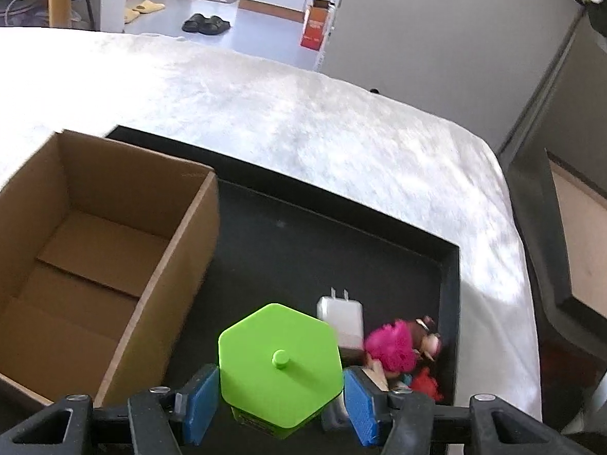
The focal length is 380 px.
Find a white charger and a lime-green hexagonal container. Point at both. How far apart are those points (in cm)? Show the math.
White charger: pixel (341, 317), depth ≈ 30.4 cm
Lime-green hexagonal container: pixel (281, 364), depth ≈ 13.3 cm
Gap in the image plane ≈ 4.9 cm
Depth gap = 30.4 − 13.3 = 17.1 cm
Distance = √(gap in the image plane² + depth gap²) = √(4.9² + 17.1²) = 17.8 cm
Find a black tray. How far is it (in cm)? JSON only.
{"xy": [450, 270], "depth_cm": 36.3}
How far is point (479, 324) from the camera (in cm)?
35.0
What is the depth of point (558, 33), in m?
0.952
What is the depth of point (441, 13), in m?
1.090
